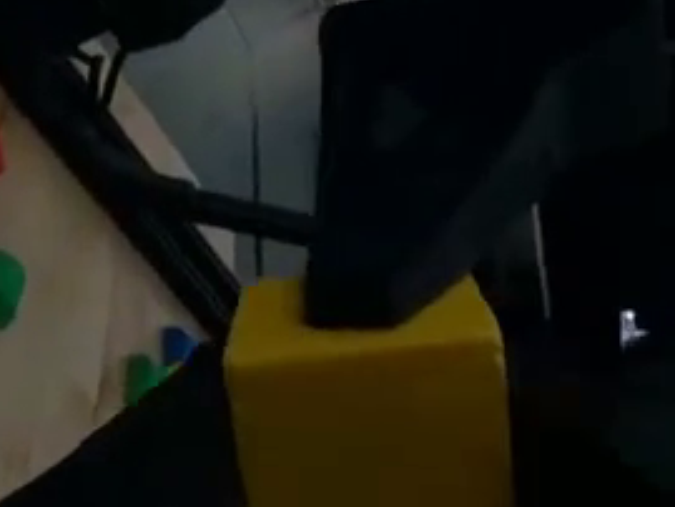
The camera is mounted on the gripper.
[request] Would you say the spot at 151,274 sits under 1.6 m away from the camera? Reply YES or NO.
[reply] YES
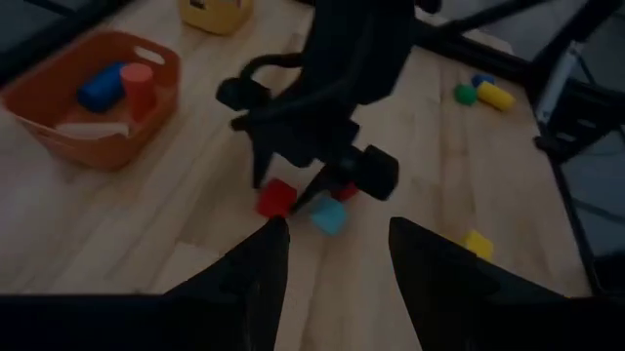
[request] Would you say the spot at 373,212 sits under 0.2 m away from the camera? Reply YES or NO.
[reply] NO
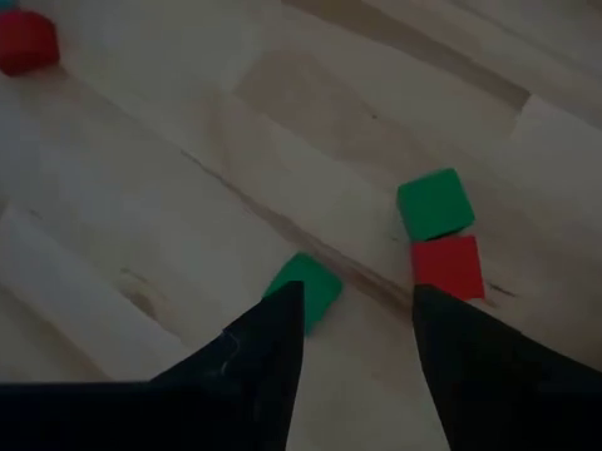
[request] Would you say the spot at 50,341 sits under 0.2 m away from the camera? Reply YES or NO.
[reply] NO
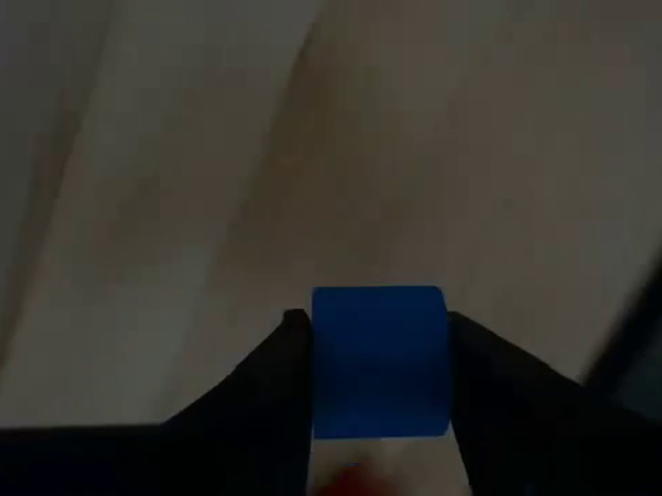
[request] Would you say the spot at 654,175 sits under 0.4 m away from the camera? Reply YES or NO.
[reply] YES
